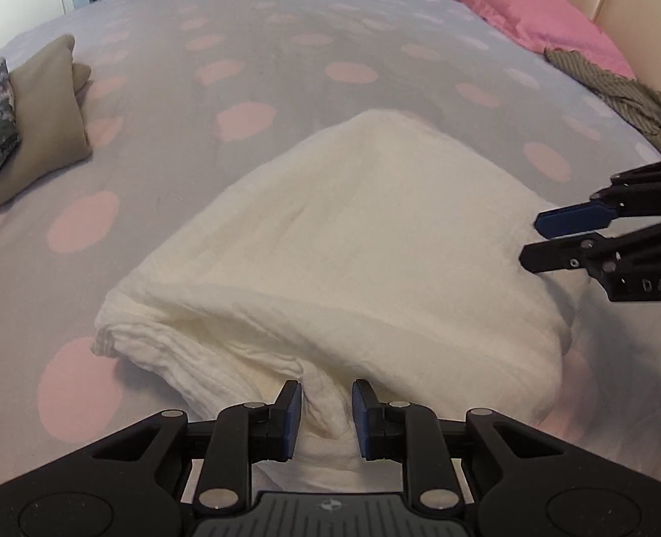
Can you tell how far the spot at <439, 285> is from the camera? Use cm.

19.7

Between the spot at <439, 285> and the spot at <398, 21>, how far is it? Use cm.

72.6

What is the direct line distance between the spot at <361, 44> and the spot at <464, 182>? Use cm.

44.4

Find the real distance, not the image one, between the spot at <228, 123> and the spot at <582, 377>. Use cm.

41.3

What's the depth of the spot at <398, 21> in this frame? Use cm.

67.3

